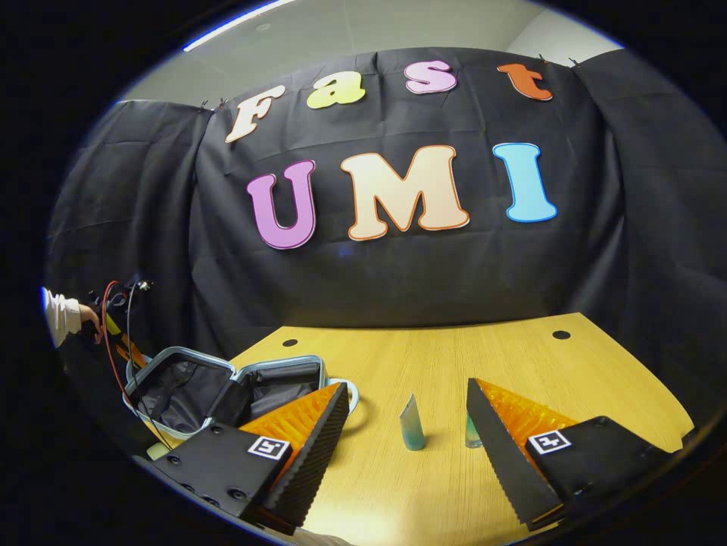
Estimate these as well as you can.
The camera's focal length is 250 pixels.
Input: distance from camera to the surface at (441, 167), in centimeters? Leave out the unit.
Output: 64.2
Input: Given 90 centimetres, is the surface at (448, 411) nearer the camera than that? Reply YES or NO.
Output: YES
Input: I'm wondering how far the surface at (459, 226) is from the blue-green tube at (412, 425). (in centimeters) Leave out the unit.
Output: 58.5
